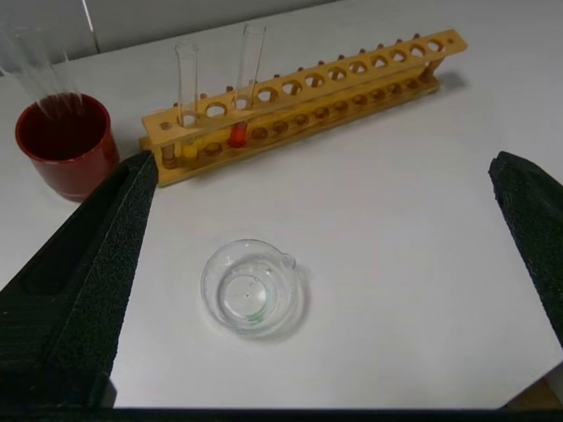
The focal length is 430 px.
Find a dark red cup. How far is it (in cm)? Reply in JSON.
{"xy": [66, 142], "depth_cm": 43.8}
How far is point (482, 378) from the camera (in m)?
0.429
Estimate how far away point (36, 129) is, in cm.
41.0
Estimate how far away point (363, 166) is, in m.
0.537
